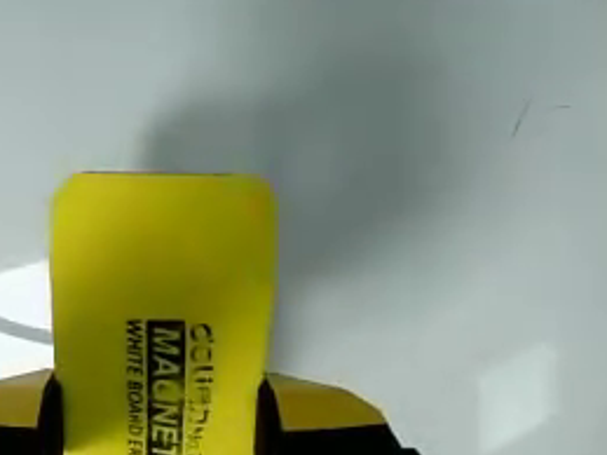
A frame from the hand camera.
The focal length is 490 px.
depth at point (352, 404) - 10cm
spatial distance the eraser at (165, 282) to point (123, 247) - 1cm
camera-to-eraser at (165, 282) distance - 9cm
camera depth of point (540, 378) - 23cm
lens-to-point (387, 69) distance - 19cm
line length point (294, 200) to point (33, 153) - 10cm
range to point (123, 247) - 9cm
more remote of point (294, 200) and point (33, 153) - point (294, 200)
